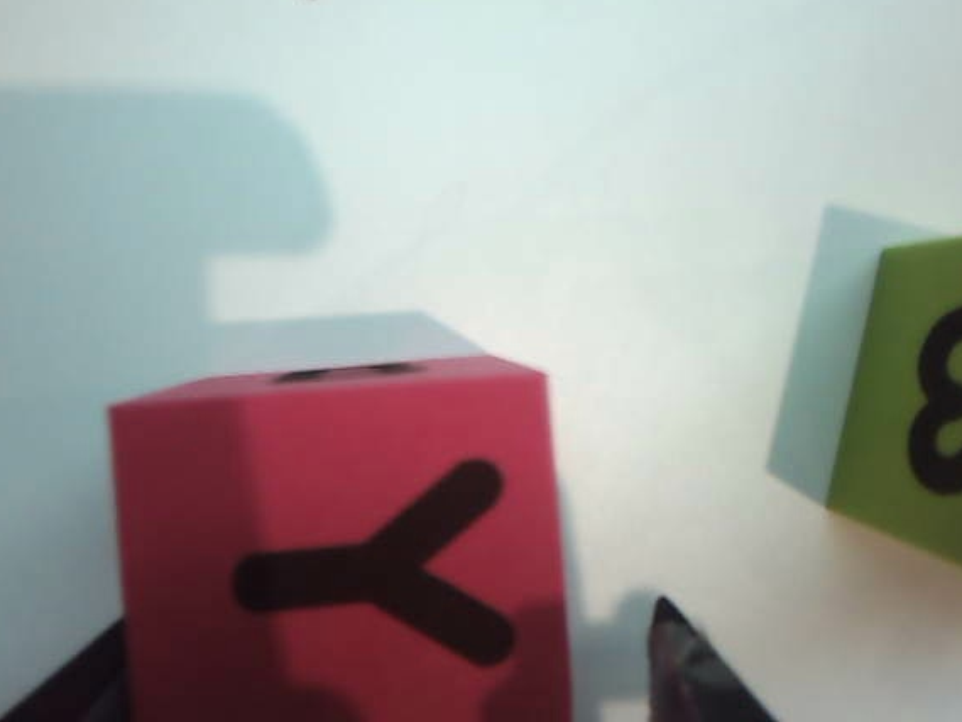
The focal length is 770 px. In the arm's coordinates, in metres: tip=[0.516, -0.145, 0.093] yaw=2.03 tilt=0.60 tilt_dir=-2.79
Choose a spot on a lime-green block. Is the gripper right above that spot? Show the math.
Lime-green block: at (920, 472)
Spot straight below the gripper: (407, 625)
Gap right in the image: about 0.080 m
Gap up in the image: about 0.018 m
Image right, in the arm's axes = (cos(yaw), sin(yaw)) = (cos(2.03), sin(2.03)) = (-0.443, 0.896)
Image up, in the arm's axes = (-sin(yaw), cos(yaw)) = (-0.896, -0.443)
Move = gap right * image right + gap up * image up = 0.080 * (-0.443, 0.896) + 0.018 * (-0.896, -0.443) = (-0.052, 0.064) m
Target = tip + move = (0.516, -0.145) + (-0.052, 0.064) = (0.464, -0.081) m
Length of the move = sqrt((-0.052)^2 + 0.064^2) = 0.082 m
Lined up (within 0.02 m)? 0.082 >= 0.02, so no
